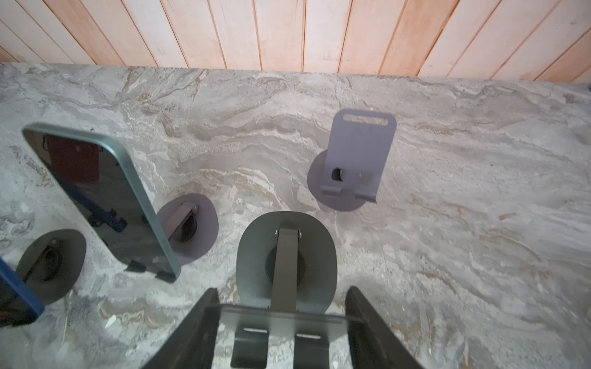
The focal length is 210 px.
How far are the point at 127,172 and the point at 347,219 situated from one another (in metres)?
0.22

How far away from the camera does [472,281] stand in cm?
22.2

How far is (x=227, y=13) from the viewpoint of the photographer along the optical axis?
0.31 metres

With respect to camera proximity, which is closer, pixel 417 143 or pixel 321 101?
pixel 417 143

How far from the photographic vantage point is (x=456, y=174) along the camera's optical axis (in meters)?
0.27

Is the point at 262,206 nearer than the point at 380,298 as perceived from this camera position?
No

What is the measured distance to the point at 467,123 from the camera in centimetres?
30.1

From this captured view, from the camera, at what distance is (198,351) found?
6.2cm

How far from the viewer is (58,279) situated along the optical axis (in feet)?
0.79

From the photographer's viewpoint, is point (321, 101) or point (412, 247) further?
point (321, 101)

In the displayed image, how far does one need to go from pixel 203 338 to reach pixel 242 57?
0.39m

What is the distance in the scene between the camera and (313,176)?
0.28 meters

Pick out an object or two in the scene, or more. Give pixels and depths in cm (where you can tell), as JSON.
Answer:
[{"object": "green-edged phone", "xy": [105, 197], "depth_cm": 14.9}, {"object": "empty dark stand", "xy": [253, 252]}, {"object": "lilac stand", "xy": [360, 149], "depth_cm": 20.4}]

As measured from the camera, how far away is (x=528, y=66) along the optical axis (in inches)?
12.32

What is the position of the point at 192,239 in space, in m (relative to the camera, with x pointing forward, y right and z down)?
(0.254, -0.112, 0.066)

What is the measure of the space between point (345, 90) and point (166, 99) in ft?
0.99

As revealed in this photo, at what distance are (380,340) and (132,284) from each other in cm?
27.7

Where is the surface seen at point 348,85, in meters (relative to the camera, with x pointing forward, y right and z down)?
(0.342, 0.108, -0.149)
